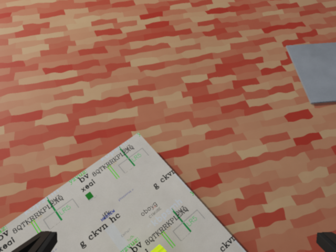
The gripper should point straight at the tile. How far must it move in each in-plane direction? right: 17.6 cm; up: 7.2 cm
